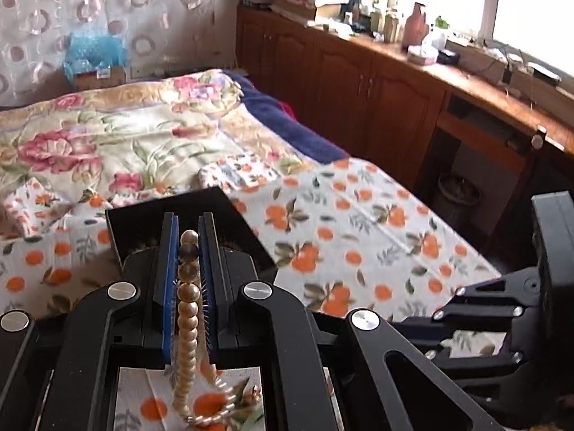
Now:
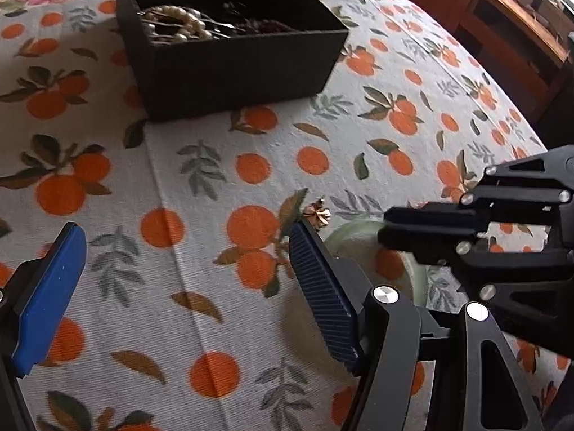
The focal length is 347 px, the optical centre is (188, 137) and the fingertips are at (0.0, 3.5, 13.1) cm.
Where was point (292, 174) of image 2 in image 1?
[238, 371]
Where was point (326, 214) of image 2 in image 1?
[260, 394]
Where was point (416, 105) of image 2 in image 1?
[351, 287]
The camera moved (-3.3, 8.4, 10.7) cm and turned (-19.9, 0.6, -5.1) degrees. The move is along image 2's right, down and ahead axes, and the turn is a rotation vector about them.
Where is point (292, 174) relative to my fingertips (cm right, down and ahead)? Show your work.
Match in image 1: (238, 371)
Lens distortion: noticeable, but triangulation still works here
With the camera's turn undone = (238, 371) rotated by (19.9, -0.6, 5.1) degrees = (214, 227)
Shift in x = 214 - 292 = -78 px
Pixels from centre = 214 - 188 = 26 px
Depth = (focal length * move right - pixels from centre * move ahead) / shift = (347 * (-3.3) - 26 * 10.7) / (-78) = (-1145.1 - 278.2) / (-78) = -1423.3 / (-78) = 18.2 cm
Right of the camera: about 5.7 cm
Down from the camera: about 2.1 cm
From the fingertips = (right, down, depth) - fingertips = (5.7, 2.1, 18.2) - (0.0, 3.5, 13.1) = (5.7, -1.4, 5.1) cm
Between the fingers? no
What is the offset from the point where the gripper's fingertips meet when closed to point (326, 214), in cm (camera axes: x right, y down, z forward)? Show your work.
Match in image 1: (260, 394)
Lens distortion: noticeable, but triangulation still works here
With the camera's turn undone = (260, 394) rotated by (19.9, -0.6, 5.1) degrees = (230, 245)
Shift in x = 230 - 326 = -96 px
Pixels from centre = 230 - 188 = 42 px
Depth = (focal length * move right - pixels from centre * move ahead) / shift = (347 * (-3.3) - 42 * 10.7) / (-96) = (-1145.1 - 449.4) / (-96) = -1594.5 / (-96) = 16.6 cm
Right of the camera: about 7.1 cm
Down from the camera: about 4.0 cm
From the fingertips = (right, down, depth) - fingertips = (7.1, 4.0, 16.6) - (0.0, 3.5, 13.1) = (7.1, 0.5, 3.5) cm
Between the fingers? no
